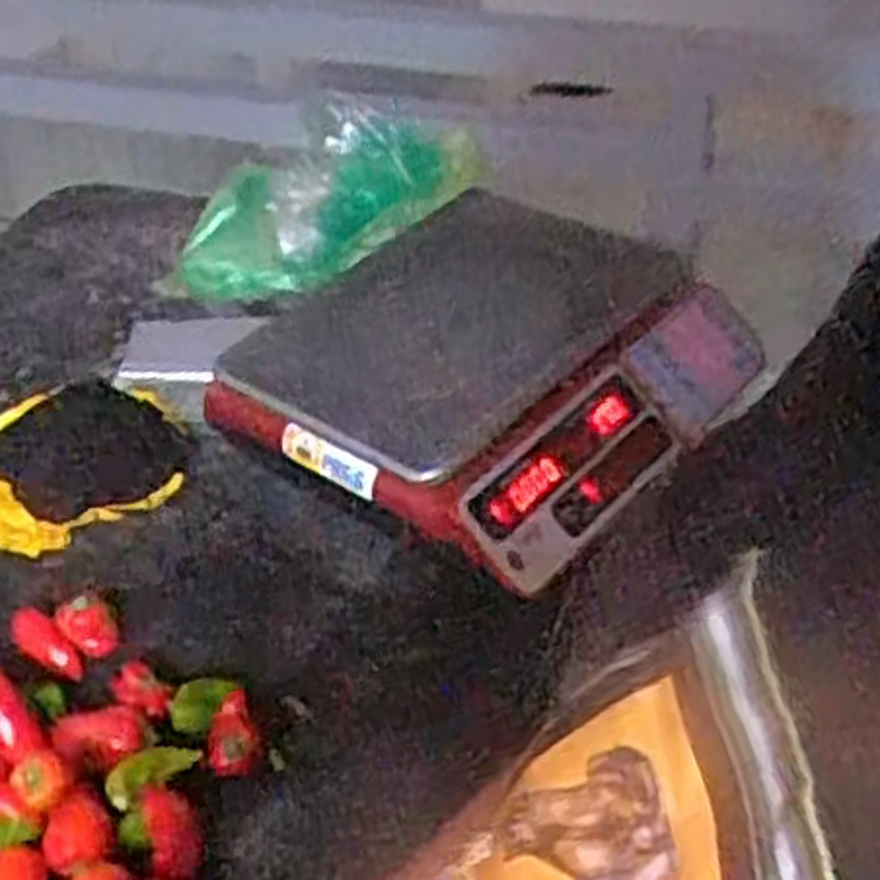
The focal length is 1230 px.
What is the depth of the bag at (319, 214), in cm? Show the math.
Edges: (170, 294), (431, 119)
Actual size: about 32.3 cm
Size in the image = sqrt((431 - 170)^2 + (294 - 119)^2) = 314 px
Distance from the camera = focal length * actual size / size in the image = 1230 * 32.3 / 314 = 126.5 cm
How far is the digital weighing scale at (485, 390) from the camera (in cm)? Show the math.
Edges: (206, 415), (763, 352)
Actual size: about 46.9 cm
Size in the image = sqrt((763 - 206)^2 + (415 - 352)^2) = 561 px
Distance from the camera = focal length * actual size / size in the image = 1230 * 46.9 / 561 = 102.8 cm
